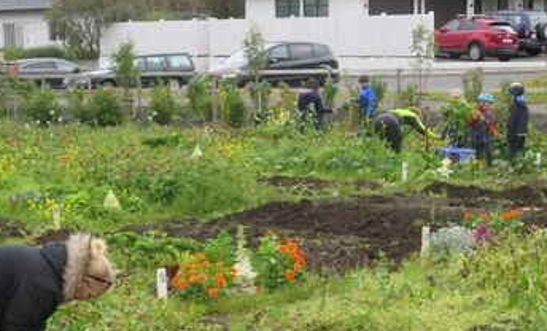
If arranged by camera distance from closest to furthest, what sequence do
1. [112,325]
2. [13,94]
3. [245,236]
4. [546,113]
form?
[112,325]
[245,236]
[546,113]
[13,94]

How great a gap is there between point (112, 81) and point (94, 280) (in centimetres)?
3706

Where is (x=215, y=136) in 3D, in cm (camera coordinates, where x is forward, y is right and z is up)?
(2438, -100, 51)

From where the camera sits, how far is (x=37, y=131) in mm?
26324

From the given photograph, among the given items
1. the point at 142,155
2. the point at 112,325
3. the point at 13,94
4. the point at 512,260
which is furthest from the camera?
the point at 13,94

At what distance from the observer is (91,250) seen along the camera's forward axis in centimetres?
714

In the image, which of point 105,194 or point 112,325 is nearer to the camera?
point 112,325

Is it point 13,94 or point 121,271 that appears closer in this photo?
point 121,271

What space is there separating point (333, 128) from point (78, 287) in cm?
1805

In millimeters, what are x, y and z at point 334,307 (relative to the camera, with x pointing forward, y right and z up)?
(10943, 474, -1102)

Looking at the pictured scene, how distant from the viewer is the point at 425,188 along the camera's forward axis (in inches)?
711

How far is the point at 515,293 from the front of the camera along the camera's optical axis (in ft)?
25.9

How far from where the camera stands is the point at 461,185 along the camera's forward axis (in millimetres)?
18337

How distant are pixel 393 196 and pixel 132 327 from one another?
8.78 metres

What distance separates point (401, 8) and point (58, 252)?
5089 centimetres

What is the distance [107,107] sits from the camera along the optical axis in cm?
3068

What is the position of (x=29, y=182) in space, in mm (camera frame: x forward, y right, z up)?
(18527, -3212, -218)

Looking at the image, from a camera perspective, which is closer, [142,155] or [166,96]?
[142,155]

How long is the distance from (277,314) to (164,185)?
21.6ft

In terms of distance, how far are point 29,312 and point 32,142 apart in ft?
55.4

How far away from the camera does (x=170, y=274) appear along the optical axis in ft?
40.7

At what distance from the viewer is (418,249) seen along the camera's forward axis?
13648mm

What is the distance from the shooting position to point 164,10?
66748mm
